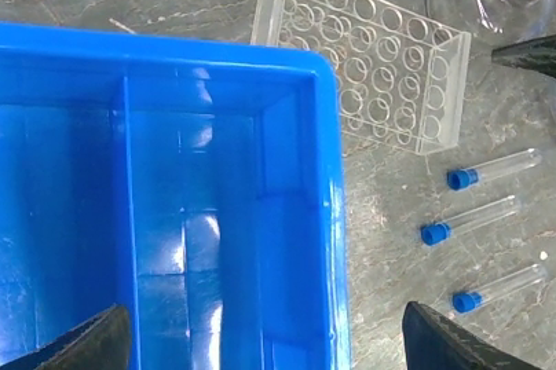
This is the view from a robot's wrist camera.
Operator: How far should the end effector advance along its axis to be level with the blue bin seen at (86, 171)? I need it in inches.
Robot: 5.1 inches.
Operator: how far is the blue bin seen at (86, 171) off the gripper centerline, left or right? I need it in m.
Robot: Left 0.095 meters.
